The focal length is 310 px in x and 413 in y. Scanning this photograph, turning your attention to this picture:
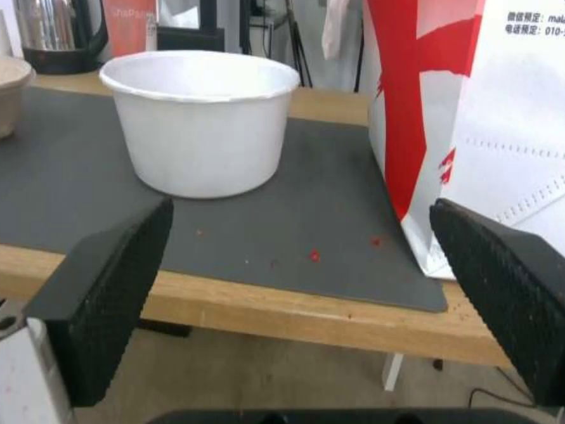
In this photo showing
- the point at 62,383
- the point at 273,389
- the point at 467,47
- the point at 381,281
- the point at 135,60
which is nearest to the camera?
the point at 62,383

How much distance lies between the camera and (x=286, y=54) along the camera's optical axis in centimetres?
284.9

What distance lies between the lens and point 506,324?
0.284ft

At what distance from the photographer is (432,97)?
25.1 centimetres

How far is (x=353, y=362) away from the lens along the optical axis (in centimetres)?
116.8

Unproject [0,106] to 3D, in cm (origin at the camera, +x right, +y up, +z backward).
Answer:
(-36.8, 10.3, -38.8)

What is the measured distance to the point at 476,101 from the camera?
23.1 centimetres

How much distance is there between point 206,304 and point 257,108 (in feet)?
0.510

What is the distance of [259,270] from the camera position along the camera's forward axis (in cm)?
26.8

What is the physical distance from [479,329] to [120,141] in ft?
1.520

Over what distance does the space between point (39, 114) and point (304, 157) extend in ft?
1.453

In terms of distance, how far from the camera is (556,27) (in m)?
0.211

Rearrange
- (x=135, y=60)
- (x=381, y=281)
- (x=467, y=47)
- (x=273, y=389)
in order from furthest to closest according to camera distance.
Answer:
(x=273, y=389)
(x=135, y=60)
(x=381, y=281)
(x=467, y=47)

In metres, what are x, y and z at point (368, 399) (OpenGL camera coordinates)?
(0.293, -0.479, -1.060)

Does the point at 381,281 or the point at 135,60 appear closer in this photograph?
the point at 381,281

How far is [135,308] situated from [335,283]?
0.195 metres

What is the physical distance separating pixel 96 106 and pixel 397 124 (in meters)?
0.533

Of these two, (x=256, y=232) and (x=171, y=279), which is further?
(x=256, y=232)

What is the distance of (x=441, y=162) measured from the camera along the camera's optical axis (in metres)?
0.252

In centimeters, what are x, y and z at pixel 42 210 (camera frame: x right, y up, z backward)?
(-23.9, 0.1, -29.9)

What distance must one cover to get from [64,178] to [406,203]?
375 mm

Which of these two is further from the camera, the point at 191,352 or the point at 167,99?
the point at 191,352

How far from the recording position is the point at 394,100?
0.949ft
